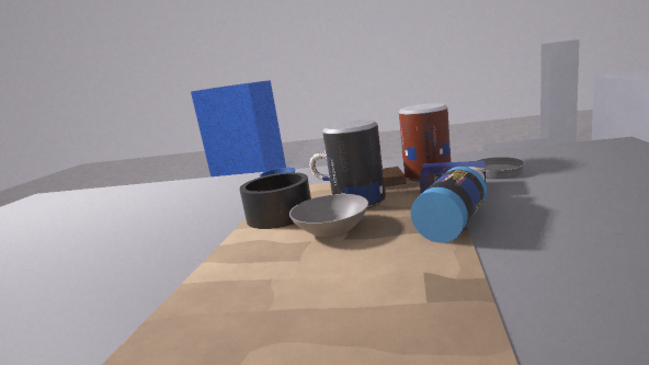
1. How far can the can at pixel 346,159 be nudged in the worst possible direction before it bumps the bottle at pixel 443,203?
0.082 meters
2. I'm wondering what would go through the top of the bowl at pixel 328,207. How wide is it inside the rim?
0.090 meters
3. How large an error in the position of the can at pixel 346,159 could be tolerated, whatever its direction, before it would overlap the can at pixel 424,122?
0.067 meters
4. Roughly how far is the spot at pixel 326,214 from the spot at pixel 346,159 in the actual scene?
0.074 meters
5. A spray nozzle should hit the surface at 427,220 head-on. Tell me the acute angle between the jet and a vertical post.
90 deg
